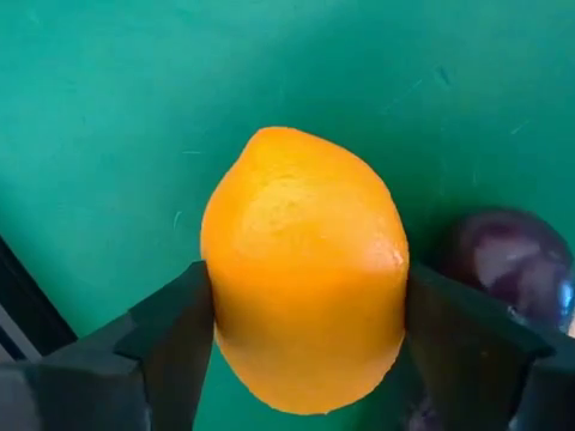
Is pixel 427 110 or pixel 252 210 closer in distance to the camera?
pixel 252 210

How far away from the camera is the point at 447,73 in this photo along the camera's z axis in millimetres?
118

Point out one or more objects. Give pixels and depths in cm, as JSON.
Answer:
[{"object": "round orange fruit", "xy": [303, 269], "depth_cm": 8.9}]

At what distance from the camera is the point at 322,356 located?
0.10 meters

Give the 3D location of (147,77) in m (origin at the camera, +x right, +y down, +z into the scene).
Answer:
(-0.046, -0.046, 0.126)

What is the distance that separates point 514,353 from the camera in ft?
0.20

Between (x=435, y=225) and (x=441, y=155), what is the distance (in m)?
0.02

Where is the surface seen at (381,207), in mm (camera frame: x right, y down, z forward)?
(22, -2, 93)

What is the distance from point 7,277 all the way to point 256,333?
116mm

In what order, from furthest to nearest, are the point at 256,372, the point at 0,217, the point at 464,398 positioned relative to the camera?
the point at 0,217, the point at 256,372, the point at 464,398

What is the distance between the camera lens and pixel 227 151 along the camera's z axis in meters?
0.13

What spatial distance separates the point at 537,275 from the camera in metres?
0.10

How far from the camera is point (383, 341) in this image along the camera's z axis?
98 mm

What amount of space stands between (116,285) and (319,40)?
120mm

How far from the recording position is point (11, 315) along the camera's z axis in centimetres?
14.7

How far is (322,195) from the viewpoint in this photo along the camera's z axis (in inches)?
3.48

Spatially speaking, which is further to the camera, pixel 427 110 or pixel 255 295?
pixel 427 110

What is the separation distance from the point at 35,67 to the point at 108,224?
5.9 centimetres
